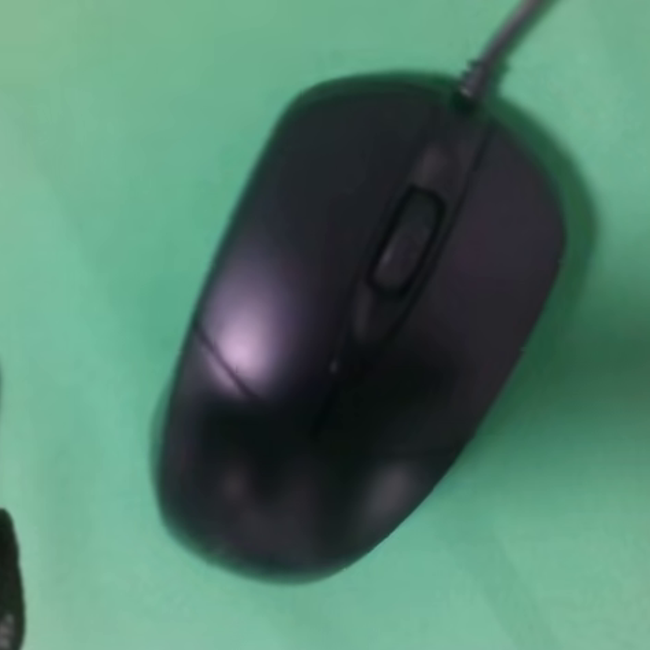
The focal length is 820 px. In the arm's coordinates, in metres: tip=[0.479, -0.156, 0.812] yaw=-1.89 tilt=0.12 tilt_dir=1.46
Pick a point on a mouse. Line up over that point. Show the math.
Mouse: at (386, 268)
Going straight down, the gripper lands at: (345, 431)
Offset right in the image ≈ 0.006 m
Offset up in the image ≈ 0.028 m
Image right, in the arm's axes = (cos(yaw), sin(yaw)) = (cos(-1.89), sin(-1.89)) = (-0.314, -0.949)
Image up, in the arm's axes = (-sin(yaw), cos(yaw)) = (0.949, -0.314)
Move = offset right · image right + offset up · image up = 0.006 · (-0.314, -0.949) + 0.028 · (0.949, -0.314) = (0.025, -0.014) m
New position = tip + move = (0.479, -0.156) + (0.025, -0.014) = (0.504, -0.170) m
Distance to move = √(0.025² + (-0.014)²) = 0.029 m
Lined up before the move (within 0.02 m)? 0.029 ≥ 0.02, so no
